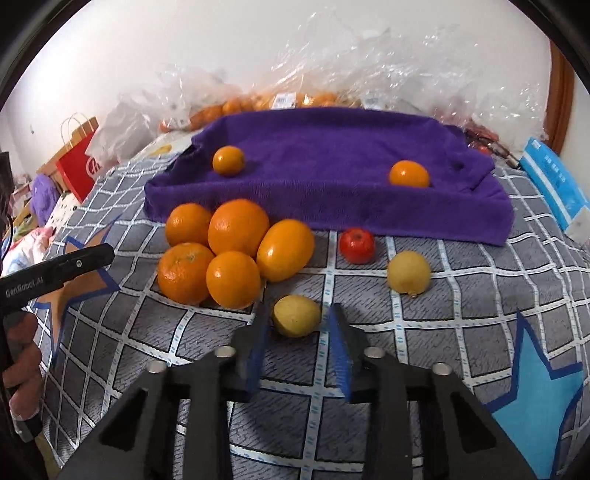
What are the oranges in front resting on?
A grey checked cloth
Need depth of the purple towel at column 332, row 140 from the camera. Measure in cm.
26.3
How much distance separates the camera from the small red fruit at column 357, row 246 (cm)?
13.9
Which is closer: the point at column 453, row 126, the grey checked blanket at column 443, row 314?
grey checked blanket at column 443, row 314
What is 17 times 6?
It's 102
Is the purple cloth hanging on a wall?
No, it is lying flat on the checked cloth.
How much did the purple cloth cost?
I can't tell its price from the photo.
